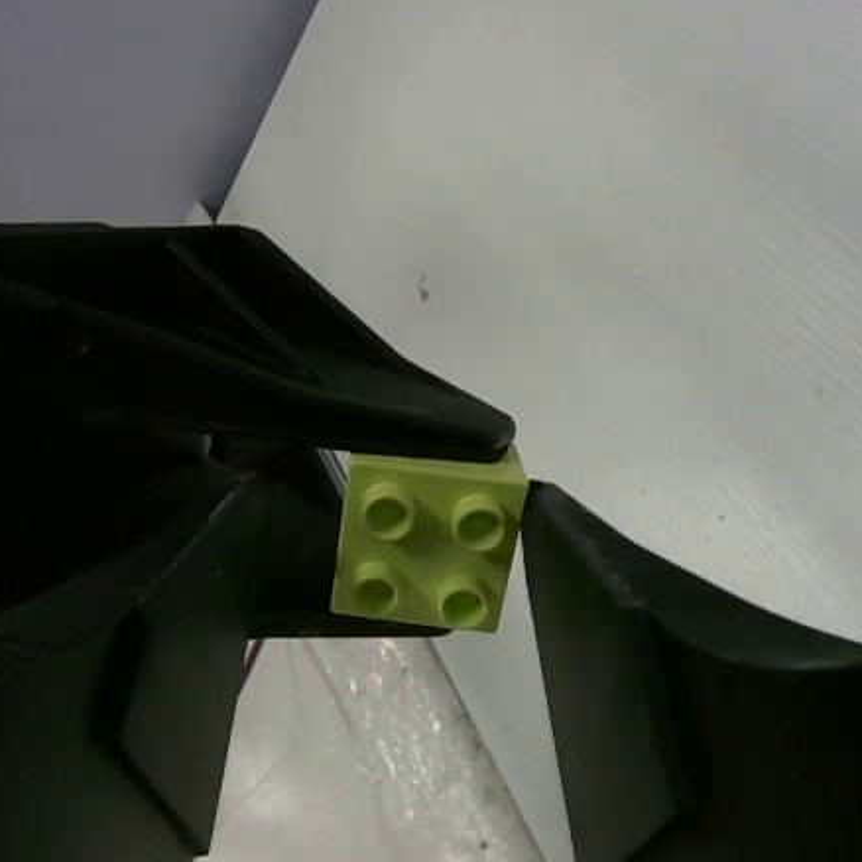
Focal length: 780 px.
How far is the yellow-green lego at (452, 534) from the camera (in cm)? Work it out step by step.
Physical size: about 3.1 cm
Edges: (341, 520), (515, 543)
Size in pixels = sqrt((515 - 341)^2 + (543 - 520)^2) = 176 px
Distance from the camera = focal length * physical size / size in pixels = 780 * 3.1 / 176 = 13.7 cm
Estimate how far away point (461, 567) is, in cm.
13.9
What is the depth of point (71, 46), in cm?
61.1
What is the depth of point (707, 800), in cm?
6.3
